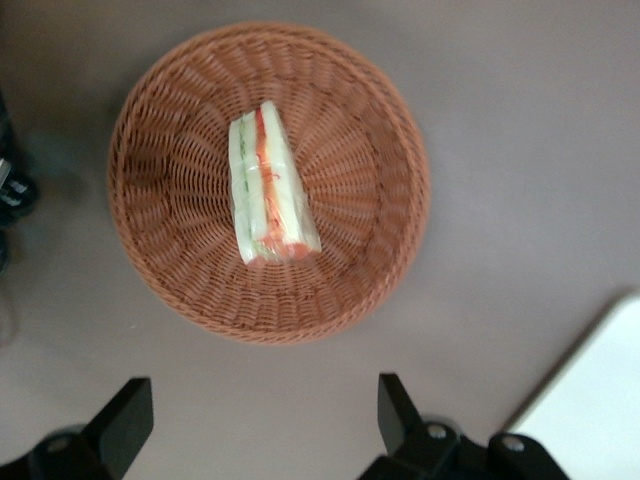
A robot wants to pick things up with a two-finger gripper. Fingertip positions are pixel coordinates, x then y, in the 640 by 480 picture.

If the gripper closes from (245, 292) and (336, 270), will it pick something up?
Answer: No

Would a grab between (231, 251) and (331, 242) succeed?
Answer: Yes

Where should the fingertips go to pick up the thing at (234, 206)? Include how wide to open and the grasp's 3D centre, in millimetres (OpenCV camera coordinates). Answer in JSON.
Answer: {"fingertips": [[225, 231], [310, 193]], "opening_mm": 77, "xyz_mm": [-45, -26, 315]}

